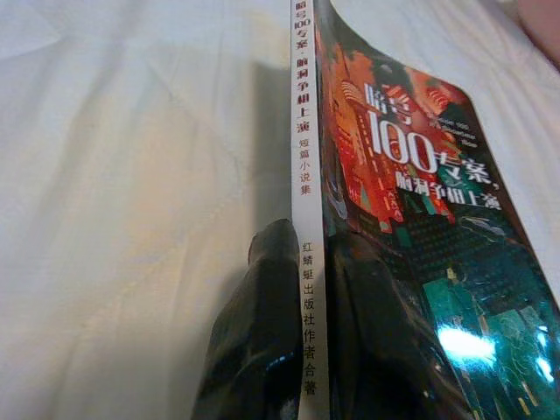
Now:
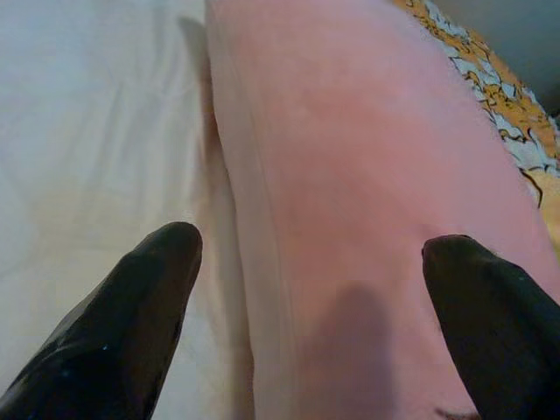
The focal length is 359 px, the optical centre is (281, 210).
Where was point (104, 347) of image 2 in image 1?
on the gripper
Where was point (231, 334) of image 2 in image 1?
out of view
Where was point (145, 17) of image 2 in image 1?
out of view
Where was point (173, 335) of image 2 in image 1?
on the gripper
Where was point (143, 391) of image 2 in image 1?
on the gripper
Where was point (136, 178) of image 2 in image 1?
out of view
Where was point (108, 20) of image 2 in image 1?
out of view
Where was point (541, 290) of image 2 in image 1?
on the gripper
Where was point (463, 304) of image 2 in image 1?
on the gripper
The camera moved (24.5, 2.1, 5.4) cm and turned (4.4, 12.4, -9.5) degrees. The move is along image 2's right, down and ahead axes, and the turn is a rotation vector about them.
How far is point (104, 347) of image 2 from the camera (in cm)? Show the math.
Same point in image 1: it moves with the camera, so can't triangulate
Estimated depth ≈ 5.7 cm
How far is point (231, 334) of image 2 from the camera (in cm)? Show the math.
Same point in image 1: out of view, so can't triangulate
Estimated depth ≈ 20.3 cm
